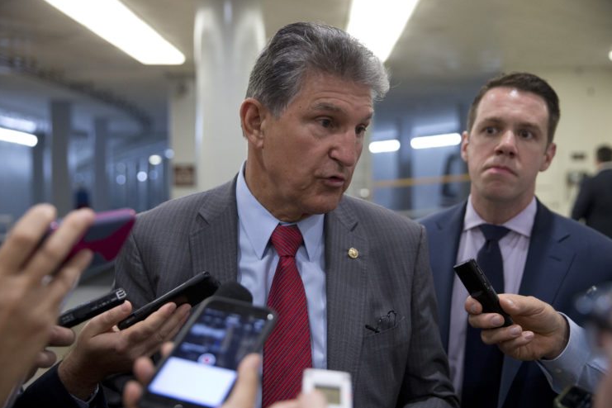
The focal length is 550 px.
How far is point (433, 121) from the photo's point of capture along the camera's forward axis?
16.9 m

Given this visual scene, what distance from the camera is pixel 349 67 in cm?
163

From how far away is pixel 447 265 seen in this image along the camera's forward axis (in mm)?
2194

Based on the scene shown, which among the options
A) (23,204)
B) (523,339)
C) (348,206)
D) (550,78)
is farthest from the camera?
(23,204)

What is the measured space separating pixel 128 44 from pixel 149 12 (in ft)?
3.22

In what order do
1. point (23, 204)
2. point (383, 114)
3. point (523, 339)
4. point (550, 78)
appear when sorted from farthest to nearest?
point (23, 204)
point (383, 114)
point (550, 78)
point (523, 339)

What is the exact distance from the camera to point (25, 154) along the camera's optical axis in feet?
64.1

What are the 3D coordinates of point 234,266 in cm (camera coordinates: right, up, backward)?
(-22, -19, -166)

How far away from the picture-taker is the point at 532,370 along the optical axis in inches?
75.8

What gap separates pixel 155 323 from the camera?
1.27 meters

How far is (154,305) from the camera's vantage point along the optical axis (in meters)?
1.30

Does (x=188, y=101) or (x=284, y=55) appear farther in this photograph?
(x=188, y=101)

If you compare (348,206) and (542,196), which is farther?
(542,196)

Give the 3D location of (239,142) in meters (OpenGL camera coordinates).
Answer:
(-0.66, 0.62, -5.50)

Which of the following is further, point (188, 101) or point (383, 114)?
point (383, 114)

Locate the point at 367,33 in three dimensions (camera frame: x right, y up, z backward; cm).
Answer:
(75, 208, -670)

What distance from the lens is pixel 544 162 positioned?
2400 millimetres

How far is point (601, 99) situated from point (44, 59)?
997 cm

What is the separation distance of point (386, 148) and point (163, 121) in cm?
773

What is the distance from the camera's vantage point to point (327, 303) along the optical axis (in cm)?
164

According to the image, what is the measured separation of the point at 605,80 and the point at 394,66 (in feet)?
12.7

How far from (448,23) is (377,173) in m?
13.3

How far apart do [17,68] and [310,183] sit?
8.88m
